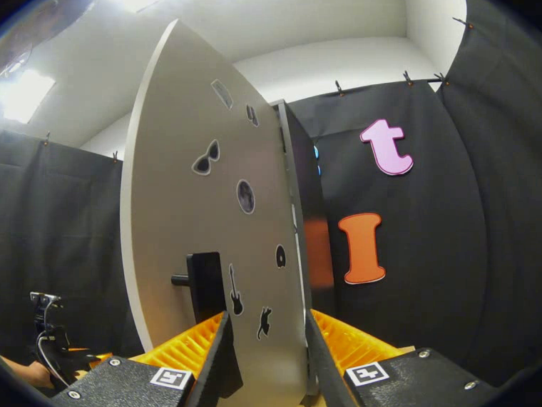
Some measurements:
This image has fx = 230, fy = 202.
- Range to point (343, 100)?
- ~66.0 cm
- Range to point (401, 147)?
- ~57.3 cm
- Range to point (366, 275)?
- ~57.3 cm
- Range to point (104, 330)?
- ~72.4 cm
